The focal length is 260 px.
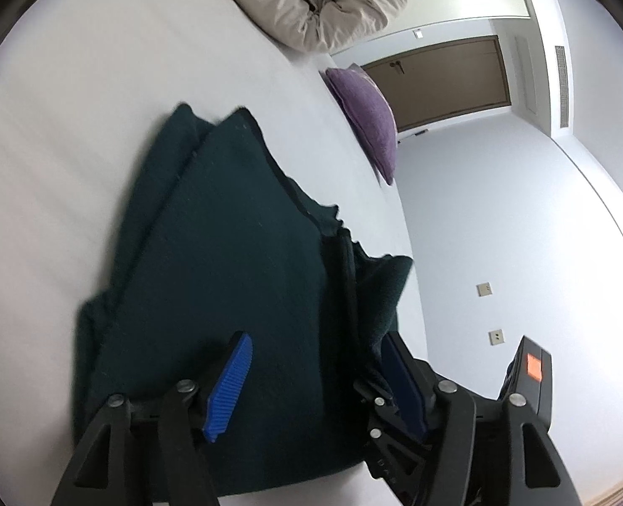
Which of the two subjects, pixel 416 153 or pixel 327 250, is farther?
pixel 416 153

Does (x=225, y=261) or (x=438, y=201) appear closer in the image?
(x=225, y=261)

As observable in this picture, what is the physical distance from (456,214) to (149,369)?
83.40 inches

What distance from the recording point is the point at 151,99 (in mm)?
126

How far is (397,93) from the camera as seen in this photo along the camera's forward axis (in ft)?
7.235

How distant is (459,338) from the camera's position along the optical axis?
132.7 centimetres

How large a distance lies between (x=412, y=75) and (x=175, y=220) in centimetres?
283.8

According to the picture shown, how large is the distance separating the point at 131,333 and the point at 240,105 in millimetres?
228

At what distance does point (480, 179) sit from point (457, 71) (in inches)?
49.52

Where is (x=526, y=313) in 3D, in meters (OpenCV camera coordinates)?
(1.331, 0.352, 1.151)

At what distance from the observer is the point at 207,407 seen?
60mm

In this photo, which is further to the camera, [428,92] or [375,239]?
[428,92]

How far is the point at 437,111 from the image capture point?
89.82 inches

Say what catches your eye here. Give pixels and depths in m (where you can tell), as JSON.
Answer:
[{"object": "white bed", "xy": [62, 144]}, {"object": "brown door", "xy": [442, 81], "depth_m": 2.005}, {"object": "dark green knitted garment", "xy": [215, 270], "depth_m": 0.131}, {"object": "beige rolled duvet", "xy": [329, 9]}, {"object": "purple cushion", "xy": [366, 119], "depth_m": 0.672}]

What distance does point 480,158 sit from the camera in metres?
1.934

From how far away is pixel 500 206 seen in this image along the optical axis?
1609 mm

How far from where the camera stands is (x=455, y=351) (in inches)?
51.12

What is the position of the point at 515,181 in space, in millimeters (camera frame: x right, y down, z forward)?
(1718, -642, 1629)
